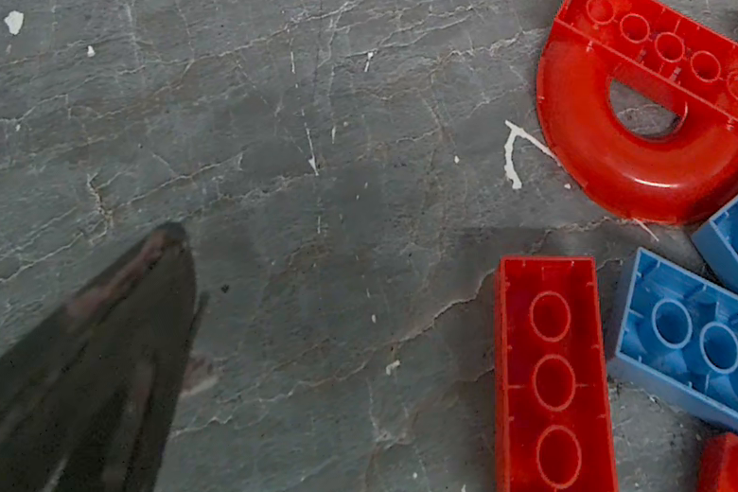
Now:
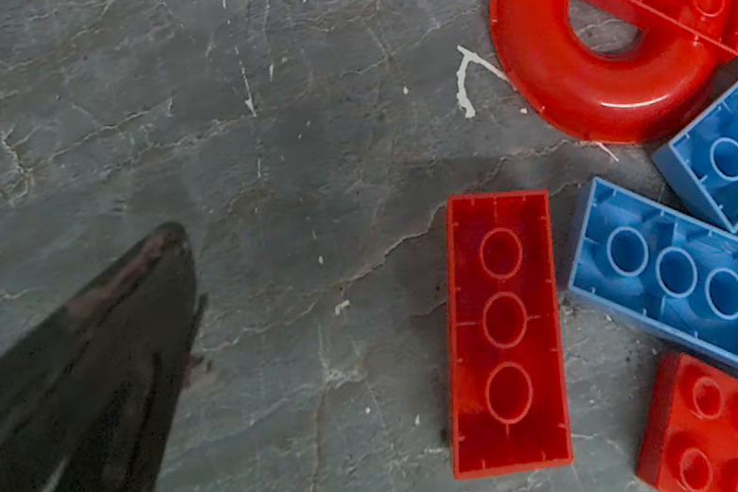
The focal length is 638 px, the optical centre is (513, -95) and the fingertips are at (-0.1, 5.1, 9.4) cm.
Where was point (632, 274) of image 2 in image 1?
[677, 347]
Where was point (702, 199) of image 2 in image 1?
out of view
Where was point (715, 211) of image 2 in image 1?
out of view
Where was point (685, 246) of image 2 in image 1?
[728, 323]
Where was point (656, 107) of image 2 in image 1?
[694, 188]
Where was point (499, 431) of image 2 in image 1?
out of view
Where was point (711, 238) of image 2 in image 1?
out of view
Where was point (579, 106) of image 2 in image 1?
[621, 183]
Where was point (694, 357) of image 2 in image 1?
out of view
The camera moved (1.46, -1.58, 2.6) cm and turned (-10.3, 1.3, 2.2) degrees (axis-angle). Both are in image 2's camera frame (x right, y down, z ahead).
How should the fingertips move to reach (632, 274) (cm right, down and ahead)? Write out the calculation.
In image 1: (677, 347)
Lens distortion: small
Without the rotation = (677, 347) rotated by (10.3, -1.3, -2.2) degrees = (660, 187)
Disparity in y = 187 - 274 = -87 px
Pixels from centre = 187 - (-95) = 282 px
Depth = (focal length * move down - pixels from centre * move ahead) / disparity = (638 * (-1.58) - 282 * 2.6) / (-87) = (-1008.04 - 733.2) / (-87) = -1741.24 / (-87) = 20.0 cm
Right of the camera: about 3.7 cm
Down from the camera: about 10.9 cm
Offset = (right, down, depth) - fingertips = (3.7, 10.9, 20.0) - (-0.1, 5.1, 9.4) = (3.8, 5.8, 10.6) cm
Between the fingers? no
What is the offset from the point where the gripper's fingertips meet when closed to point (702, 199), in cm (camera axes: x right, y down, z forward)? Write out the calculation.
In image 1: out of view, so can't triangulate
Depth: about 20.8 cm
Right of the camera: about 6.2 cm
Down from the camera: about 9.0 cm
Offset = (right, down, depth) - fingertips = (6.2, 9.0, 20.8) - (-0.1, 5.1, 9.4) = (6.3, 3.9, 11.4) cm
Between the fingers? no
